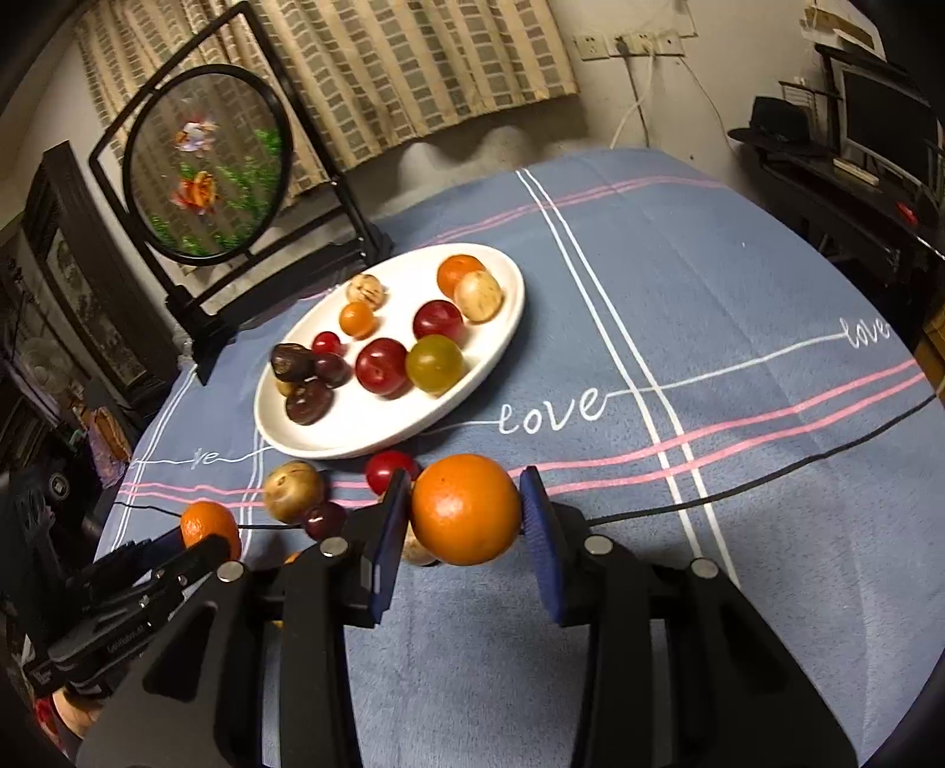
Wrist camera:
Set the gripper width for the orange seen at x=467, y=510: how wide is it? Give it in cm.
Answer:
roughly 3.4 cm
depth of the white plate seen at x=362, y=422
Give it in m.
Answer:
roughly 0.261 m
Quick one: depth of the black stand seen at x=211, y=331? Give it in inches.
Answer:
roughly 19.6 in
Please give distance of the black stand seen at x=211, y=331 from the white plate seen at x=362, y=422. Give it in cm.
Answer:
roughly 44.2 cm
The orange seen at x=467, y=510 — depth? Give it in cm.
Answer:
roughly 10.5 cm
